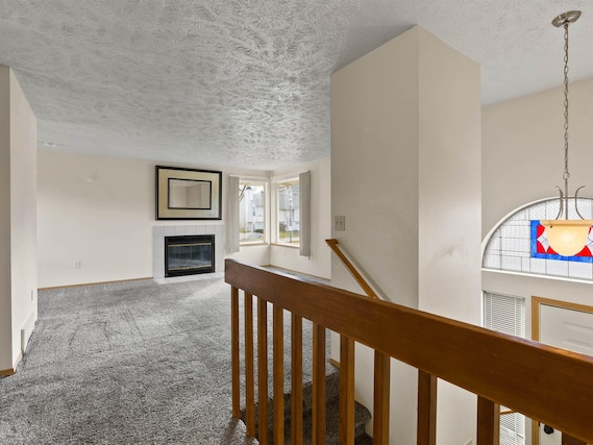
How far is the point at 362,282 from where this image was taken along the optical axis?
6.78 ft

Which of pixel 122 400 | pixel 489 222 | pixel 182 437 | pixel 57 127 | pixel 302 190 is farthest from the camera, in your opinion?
pixel 302 190

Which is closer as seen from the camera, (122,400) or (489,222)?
(122,400)

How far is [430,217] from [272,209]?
5.78 metres

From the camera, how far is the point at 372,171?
2.10m

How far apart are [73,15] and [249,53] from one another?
0.99 m

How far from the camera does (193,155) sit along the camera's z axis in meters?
5.52

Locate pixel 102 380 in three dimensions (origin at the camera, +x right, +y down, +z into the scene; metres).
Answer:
(-1.41, 1.15, 2.33)

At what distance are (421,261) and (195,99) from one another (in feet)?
8.24

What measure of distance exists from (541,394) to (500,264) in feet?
10.3

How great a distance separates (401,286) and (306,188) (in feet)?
14.5

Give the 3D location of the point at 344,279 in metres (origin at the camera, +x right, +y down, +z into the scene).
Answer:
(0.37, 0.43, 2.34)

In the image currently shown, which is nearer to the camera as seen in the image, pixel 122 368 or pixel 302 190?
pixel 122 368

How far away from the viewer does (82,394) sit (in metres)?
2.16

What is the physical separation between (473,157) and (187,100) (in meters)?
2.57

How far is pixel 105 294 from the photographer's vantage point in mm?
4830

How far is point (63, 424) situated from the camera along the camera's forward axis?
1.87 m

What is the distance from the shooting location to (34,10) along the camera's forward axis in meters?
1.76

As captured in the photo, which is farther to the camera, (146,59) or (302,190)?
(302,190)

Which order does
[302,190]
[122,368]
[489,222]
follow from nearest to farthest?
[122,368]
[489,222]
[302,190]

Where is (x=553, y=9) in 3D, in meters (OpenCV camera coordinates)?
(1.40, -1.15, 1.62)

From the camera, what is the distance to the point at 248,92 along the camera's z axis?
2816 mm

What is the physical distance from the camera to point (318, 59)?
222 cm
